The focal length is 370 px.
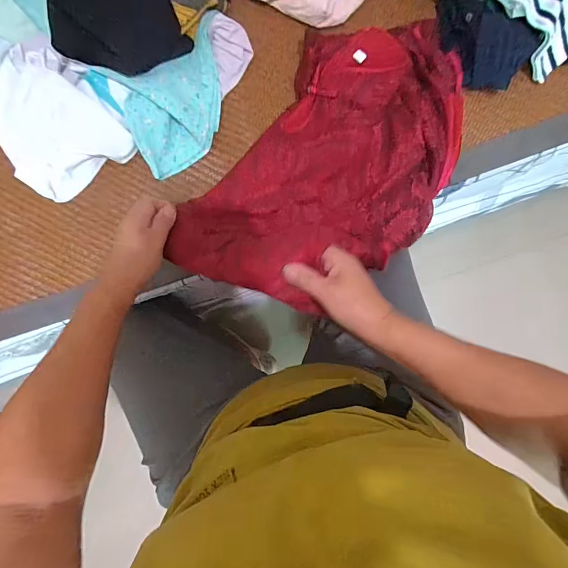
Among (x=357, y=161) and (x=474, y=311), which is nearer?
(x=357, y=161)

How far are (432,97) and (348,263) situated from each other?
0.319 m

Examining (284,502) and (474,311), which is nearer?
(284,502)

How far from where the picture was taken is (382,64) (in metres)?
0.487

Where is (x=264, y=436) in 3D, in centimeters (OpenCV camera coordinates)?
(-1.6, 12.4, 29.7)

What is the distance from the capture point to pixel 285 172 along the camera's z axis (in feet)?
1.678

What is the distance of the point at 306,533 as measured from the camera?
0.645 ft

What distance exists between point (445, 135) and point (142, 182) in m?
0.454

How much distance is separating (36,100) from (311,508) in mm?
615

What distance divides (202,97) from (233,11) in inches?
5.94

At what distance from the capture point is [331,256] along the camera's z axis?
0.380 meters

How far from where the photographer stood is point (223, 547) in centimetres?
19.9

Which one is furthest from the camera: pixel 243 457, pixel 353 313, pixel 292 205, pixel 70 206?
pixel 70 206

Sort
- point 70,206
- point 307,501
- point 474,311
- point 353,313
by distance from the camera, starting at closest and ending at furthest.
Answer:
point 307,501 → point 353,313 → point 70,206 → point 474,311

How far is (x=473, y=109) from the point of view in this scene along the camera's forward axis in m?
0.559

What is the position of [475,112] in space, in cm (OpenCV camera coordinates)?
(29.2, -26.2, 55.9)

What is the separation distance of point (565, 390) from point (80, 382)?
41.2cm

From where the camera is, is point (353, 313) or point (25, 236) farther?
point (25, 236)

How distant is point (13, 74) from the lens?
0.527 m

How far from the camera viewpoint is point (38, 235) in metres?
0.557

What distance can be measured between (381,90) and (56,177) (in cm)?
48.1

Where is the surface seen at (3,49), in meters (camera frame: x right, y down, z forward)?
(-0.415, -0.348, 0.542)

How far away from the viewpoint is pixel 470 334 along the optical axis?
1015mm
